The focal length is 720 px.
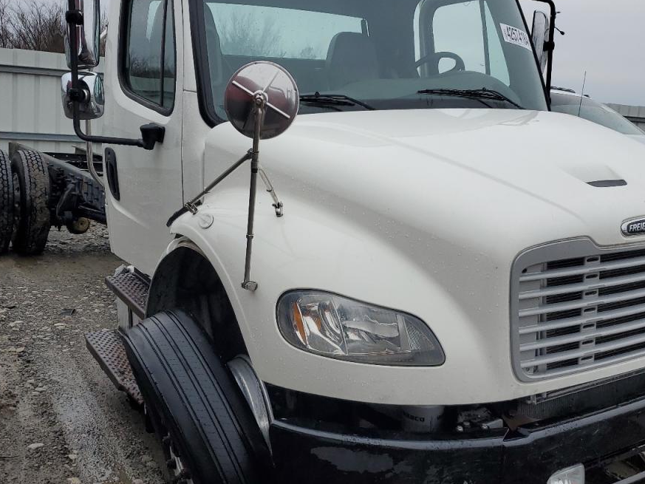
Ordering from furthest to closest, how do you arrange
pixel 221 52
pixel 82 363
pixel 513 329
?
pixel 82 363
pixel 221 52
pixel 513 329

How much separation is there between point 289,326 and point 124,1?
2.46 m

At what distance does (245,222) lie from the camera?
7.68ft

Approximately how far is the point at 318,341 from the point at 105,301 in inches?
183

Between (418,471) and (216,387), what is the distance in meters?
0.69

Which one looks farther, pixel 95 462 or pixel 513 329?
pixel 95 462

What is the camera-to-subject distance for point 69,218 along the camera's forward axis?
24.9 ft

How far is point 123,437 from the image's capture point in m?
3.69

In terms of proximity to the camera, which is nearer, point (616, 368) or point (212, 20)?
point (616, 368)

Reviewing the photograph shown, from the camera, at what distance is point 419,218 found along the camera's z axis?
2083mm

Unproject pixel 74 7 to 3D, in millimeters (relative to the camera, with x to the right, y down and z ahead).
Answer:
(-1016, -962, 2946)

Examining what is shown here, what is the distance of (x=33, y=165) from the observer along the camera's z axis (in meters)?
7.52

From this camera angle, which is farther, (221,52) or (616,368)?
(221,52)

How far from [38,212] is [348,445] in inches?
247

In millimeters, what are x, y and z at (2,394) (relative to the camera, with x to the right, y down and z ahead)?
(-1813, 860, 4171)

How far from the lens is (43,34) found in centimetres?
2673

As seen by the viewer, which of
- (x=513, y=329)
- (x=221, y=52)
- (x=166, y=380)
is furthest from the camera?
(x=221, y=52)

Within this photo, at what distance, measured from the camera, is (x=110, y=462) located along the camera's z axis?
3.43 meters

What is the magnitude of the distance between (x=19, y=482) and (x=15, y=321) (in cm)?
258

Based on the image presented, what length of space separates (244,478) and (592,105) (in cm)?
736

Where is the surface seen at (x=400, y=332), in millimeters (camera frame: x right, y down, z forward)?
(215, 248, 1996)

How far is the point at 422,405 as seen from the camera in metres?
1.98

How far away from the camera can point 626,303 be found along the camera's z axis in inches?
88.4
